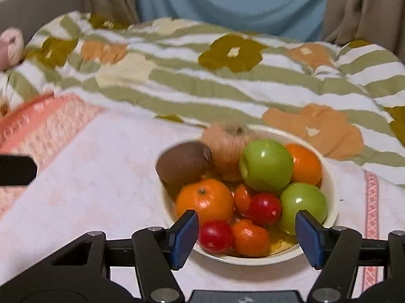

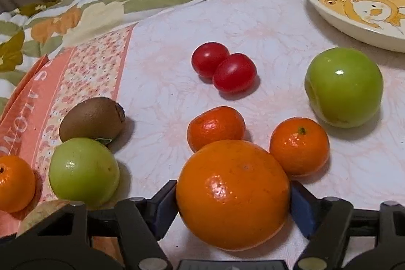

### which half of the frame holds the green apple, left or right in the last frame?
right

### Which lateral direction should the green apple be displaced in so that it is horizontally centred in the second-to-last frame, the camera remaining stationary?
left

